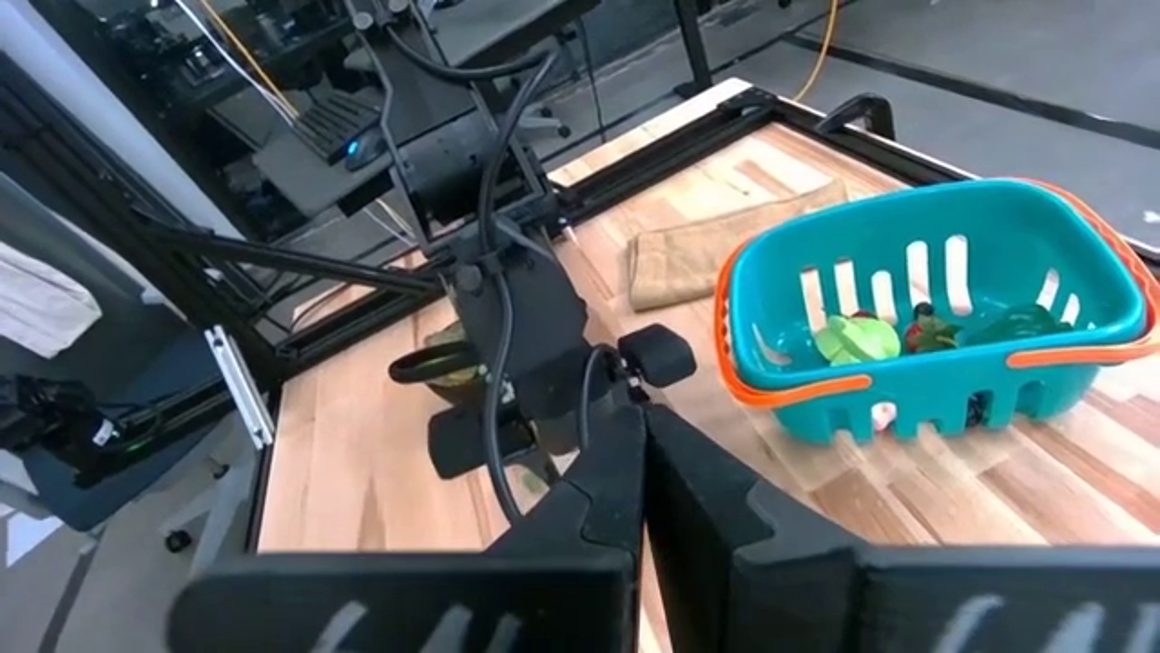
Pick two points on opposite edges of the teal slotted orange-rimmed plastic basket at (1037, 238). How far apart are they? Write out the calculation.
Physical span ≈ 17.1 cm
Opposite edges: (918, 190), (955, 432)
Apparent span = √((955 − 918)² + (432 − 190)²) = 245 px
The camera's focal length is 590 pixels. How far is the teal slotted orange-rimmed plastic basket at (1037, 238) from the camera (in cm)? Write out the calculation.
Depth = focal length × physical span ÷ apparent span = 590 × 17.1 ÷ 245 = 41.2 cm
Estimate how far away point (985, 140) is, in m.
2.016
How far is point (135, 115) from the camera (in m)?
3.070
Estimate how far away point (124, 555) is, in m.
2.056
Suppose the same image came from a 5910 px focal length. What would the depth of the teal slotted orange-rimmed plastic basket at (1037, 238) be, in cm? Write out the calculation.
Depth = focal length × physical span ÷ apparent span = 5910 × 17.1 ÷ 245 = 412.5 cm
